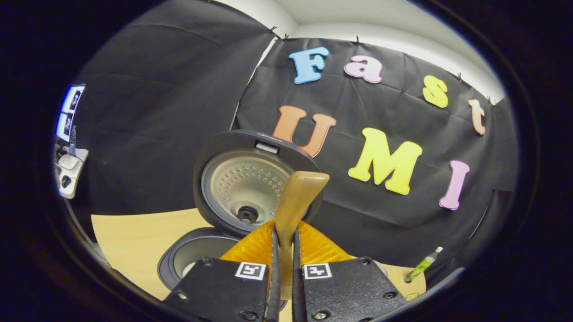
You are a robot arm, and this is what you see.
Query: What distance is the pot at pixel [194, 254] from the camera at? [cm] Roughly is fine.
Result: 24 cm
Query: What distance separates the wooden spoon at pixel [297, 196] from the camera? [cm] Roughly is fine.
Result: 11 cm
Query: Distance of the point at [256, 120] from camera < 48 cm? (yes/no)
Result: no
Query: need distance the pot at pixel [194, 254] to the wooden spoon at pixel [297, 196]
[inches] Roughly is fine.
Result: 13 in
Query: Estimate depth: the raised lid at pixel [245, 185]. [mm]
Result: 253 mm
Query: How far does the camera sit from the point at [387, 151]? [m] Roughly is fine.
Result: 0.66 m
